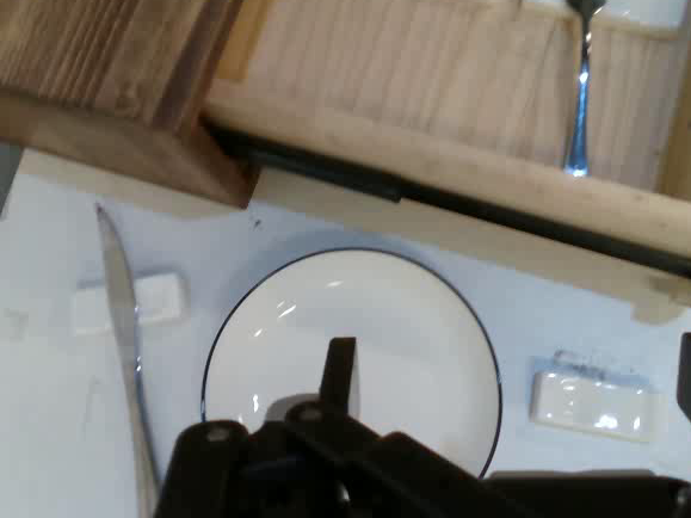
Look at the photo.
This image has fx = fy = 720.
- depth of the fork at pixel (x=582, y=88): 0.474 metres
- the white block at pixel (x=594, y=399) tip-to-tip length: 0.073 metres
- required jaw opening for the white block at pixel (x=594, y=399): 0.031 metres
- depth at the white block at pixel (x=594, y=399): 0.440 metres
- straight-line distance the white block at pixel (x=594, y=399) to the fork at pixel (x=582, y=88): 0.198 metres
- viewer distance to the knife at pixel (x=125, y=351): 0.484 metres
